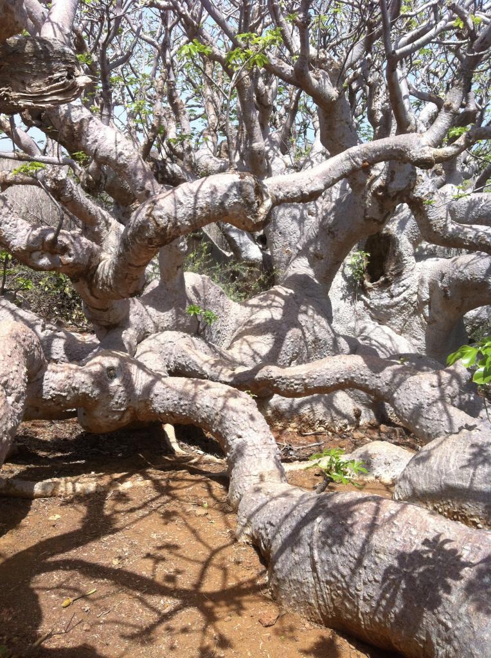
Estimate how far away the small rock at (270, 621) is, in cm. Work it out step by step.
Opposite edges: (258, 621), (280, 615)
Real span ≈ 10.4 cm
Span in pixels = √((280 − 258)² + (621 − 615)²) = 23 px
Focal length ≈ 510 px
Distance = focal length × real span / span in pixels = 510 × 10.4 / 23 = 230.6 cm
